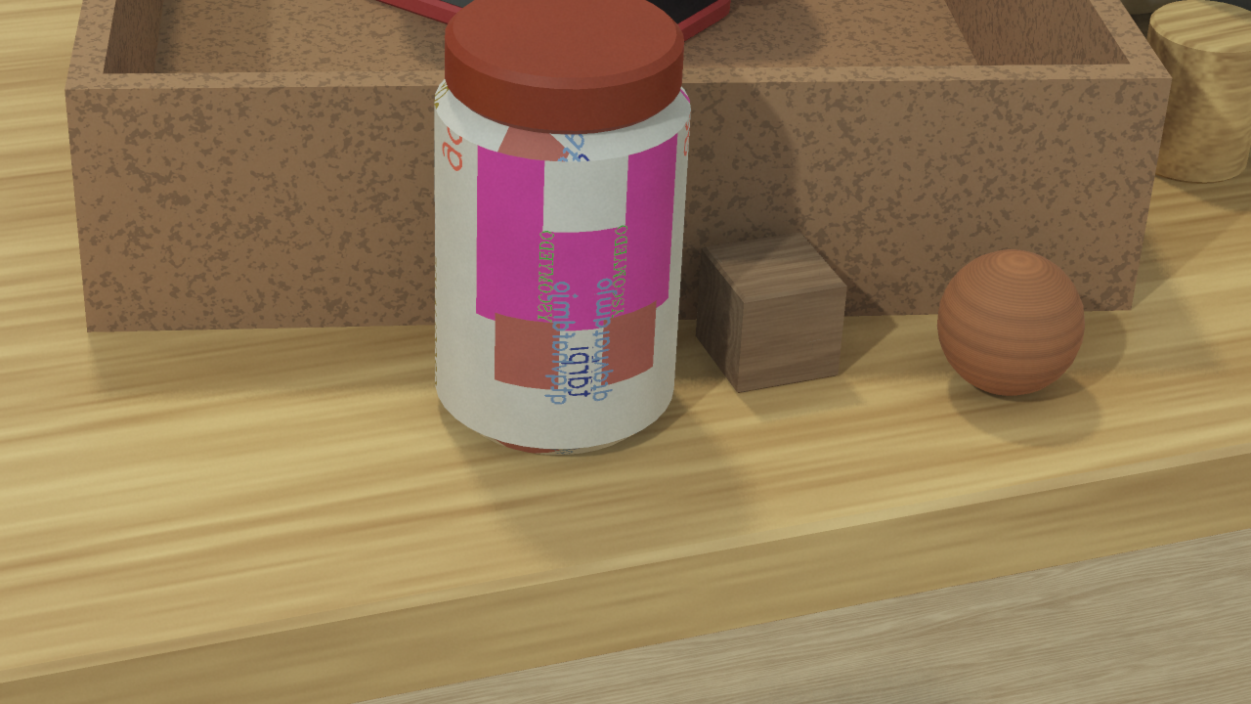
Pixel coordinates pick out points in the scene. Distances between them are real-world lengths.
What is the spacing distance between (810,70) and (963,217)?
0.063m

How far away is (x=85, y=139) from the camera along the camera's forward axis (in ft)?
2.104

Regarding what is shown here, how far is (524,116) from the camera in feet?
1.891

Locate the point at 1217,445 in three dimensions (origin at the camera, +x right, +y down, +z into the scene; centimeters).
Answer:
(15.9, 2.5, 64.8)

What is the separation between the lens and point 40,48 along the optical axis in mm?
825

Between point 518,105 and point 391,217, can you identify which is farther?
point 391,217

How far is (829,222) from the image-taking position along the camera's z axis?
0.679 metres

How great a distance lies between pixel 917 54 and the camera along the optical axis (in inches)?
33.15

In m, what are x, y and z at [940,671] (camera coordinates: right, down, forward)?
(0.257, 0.260, 1.964)

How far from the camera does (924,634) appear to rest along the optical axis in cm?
200.4

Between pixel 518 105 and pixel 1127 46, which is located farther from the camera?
pixel 1127 46

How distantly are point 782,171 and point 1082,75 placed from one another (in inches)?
3.41

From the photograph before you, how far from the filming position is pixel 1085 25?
2.340 ft

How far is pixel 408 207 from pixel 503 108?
0.092m

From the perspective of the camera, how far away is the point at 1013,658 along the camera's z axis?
1981 mm

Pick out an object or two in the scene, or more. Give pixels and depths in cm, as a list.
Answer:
- jar [559,220]: 58.7 cm
- ball [1011,323]: 63.9 cm

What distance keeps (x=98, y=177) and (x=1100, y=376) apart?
0.281m

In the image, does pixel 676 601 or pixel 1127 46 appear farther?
pixel 1127 46
